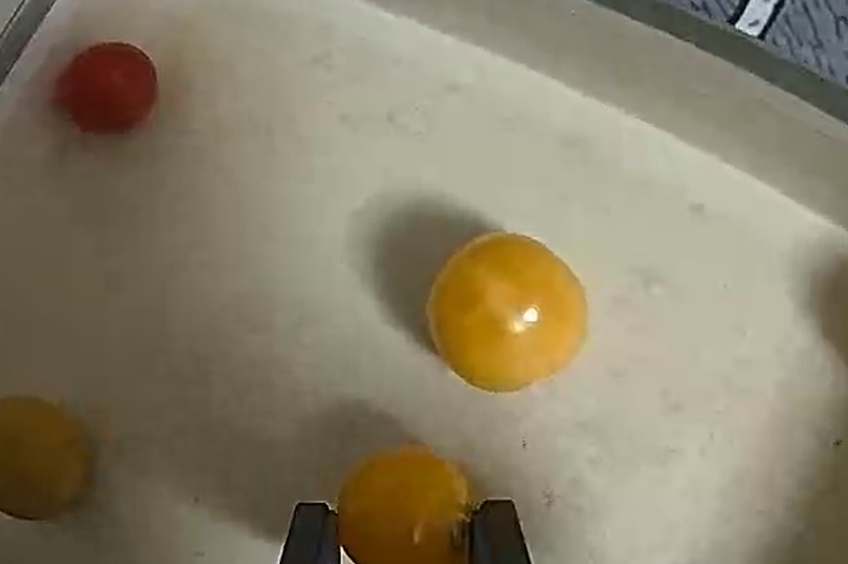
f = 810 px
1. Before the grasp: does the yellow tomato @ (508,304) fit within a 5 centimetres grip aperture? Write 1 for yes and 0 for no.
1
2. Ranking the red tomato @ (109,81) and the yellow tomato @ (508,304) by distance from the camera, which comes out farther?
the red tomato
